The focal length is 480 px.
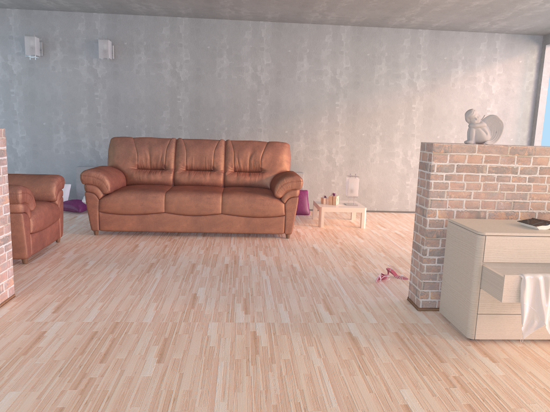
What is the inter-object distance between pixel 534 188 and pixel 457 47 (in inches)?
160

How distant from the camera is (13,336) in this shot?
248 cm

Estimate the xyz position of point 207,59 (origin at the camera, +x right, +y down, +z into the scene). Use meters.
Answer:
(-0.88, -1.91, 6.18)

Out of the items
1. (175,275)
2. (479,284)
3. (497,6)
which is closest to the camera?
(479,284)

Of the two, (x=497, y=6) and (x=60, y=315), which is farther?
(x=497, y=6)

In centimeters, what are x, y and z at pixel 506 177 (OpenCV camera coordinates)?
(142, -17, 292)

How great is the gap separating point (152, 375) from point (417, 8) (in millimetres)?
4774

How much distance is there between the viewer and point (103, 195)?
469cm

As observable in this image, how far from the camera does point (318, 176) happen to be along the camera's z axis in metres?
6.53

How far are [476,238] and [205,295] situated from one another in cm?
171

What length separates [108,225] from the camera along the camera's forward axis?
4706 mm

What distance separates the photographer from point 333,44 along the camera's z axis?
20.5 ft

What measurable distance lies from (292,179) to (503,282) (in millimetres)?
2686

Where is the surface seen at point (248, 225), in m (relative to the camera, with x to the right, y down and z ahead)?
(-0.27, 0.19, 4.80)

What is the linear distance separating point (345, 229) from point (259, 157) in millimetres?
1282

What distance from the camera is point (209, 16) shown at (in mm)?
5999

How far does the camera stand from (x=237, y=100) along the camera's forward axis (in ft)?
20.7

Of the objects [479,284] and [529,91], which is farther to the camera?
[529,91]

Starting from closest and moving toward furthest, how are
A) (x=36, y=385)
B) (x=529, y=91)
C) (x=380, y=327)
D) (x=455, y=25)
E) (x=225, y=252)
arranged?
(x=36, y=385) < (x=380, y=327) < (x=225, y=252) < (x=455, y=25) < (x=529, y=91)

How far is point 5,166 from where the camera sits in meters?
2.88

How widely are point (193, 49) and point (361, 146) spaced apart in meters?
2.57

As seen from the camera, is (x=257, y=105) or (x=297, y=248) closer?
(x=297, y=248)

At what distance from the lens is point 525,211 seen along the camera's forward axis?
9.73ft
